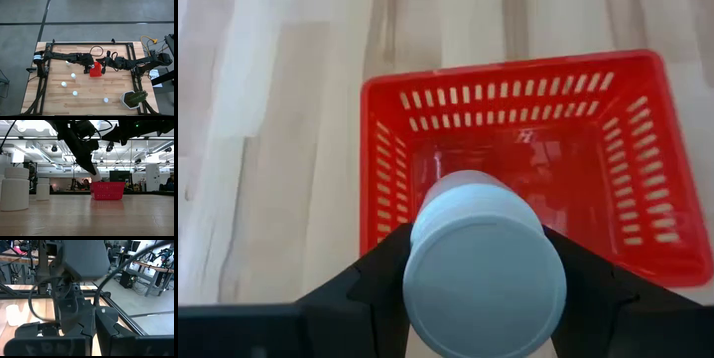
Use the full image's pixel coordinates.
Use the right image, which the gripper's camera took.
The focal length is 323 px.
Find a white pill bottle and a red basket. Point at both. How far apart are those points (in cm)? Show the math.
White pill bottle: at (483, 269), depth ≈ 7.3 cm
Red basket: at (640, 179), depth ≈ 17.6 cm
Difference across the image ≈ 10.1 cm
Depth difference = 17.6 - 7.3 = 10.3 cm
Distance = √(difference across the image² + depth difference²) = √(10.1² + 10.3²) = 14.4 cm
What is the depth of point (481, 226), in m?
0.07
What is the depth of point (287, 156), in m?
0.23
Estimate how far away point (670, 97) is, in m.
0.16
